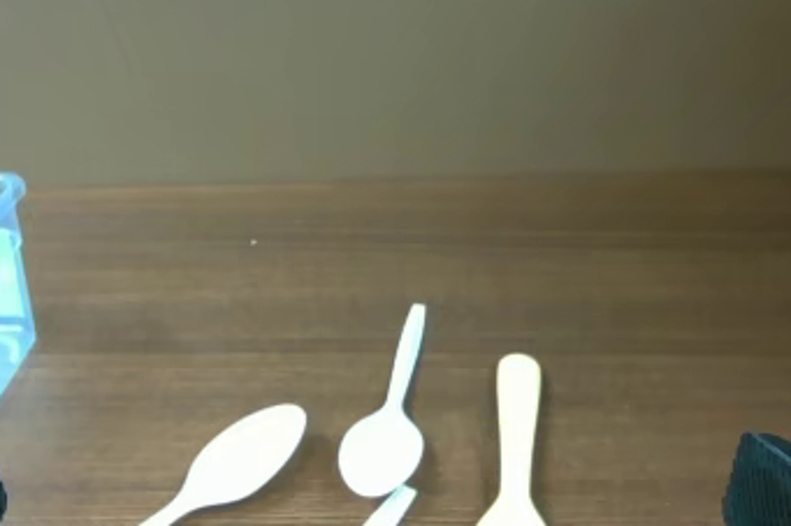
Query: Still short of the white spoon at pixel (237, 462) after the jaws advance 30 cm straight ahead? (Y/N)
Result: N.
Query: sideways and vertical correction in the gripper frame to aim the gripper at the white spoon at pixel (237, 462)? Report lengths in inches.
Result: Left by 2.3 in, then down by 7.3 in.
